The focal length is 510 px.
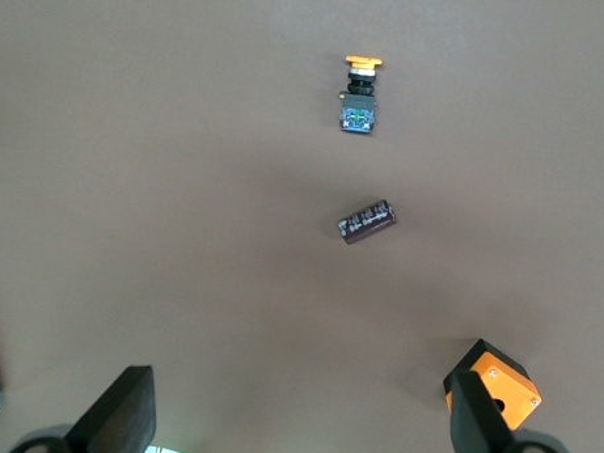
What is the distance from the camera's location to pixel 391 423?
65.3 centimetres

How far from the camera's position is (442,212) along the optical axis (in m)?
0.569

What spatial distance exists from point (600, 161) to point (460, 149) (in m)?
0.154

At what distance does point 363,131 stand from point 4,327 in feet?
1.748

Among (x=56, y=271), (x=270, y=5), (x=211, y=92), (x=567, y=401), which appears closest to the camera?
(x=270, y=5)

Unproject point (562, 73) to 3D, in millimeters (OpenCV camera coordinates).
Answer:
(277, -162, 508)

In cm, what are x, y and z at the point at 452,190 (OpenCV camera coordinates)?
(17.0, -4.1, 56.0)

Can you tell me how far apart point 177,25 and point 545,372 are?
591 mm

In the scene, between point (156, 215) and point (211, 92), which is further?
point (156, 215)

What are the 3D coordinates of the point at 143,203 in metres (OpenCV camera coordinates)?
(-0.188, -0.028, 0.620)

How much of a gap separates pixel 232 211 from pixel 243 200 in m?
0.018

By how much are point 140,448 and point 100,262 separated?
0.541 meters

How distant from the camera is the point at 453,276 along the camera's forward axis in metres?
0.588

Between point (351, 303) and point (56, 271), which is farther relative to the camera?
point (56, 271)

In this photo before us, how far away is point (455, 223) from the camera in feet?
1.871

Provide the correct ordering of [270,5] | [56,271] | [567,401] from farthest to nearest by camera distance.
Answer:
[56,271], [567,401], [270,5]

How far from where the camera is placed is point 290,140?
572 millimetres

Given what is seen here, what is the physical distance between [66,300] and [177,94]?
0.304 meters

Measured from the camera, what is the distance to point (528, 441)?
0.109m

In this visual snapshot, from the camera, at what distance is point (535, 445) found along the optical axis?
4.17 inches

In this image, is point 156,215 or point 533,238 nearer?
point 533,238

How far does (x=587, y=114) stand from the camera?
51.6cm

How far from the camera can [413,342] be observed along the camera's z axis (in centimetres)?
61.8
